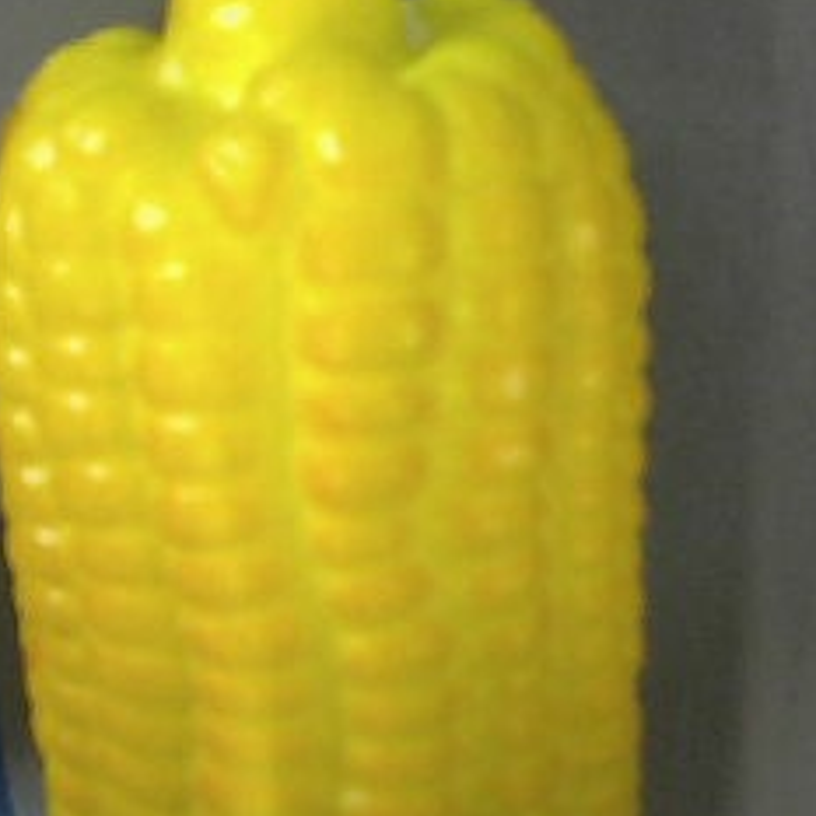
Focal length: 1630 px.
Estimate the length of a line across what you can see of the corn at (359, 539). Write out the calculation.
True size ≈ 4.5 cm
Edges: (8, 539), (639, 539)
Apparent size = 639 - 8 = 631 px
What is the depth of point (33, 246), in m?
0.11
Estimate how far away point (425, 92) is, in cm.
10.5
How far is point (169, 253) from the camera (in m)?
0.10
